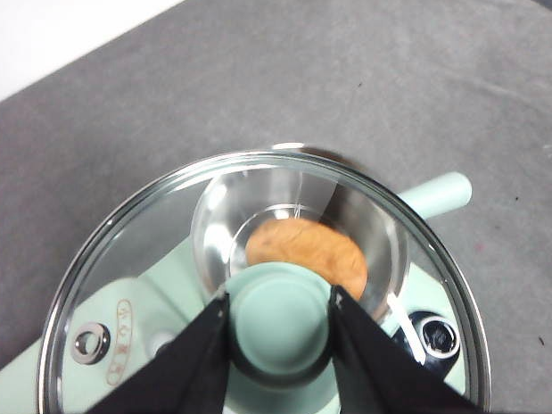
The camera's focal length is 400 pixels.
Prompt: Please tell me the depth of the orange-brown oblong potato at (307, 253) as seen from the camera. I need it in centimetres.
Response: 19.0

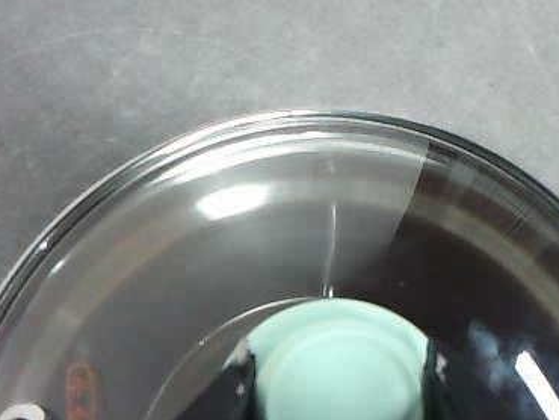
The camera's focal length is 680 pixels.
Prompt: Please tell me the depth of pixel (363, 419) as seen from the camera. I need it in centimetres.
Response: 10.7

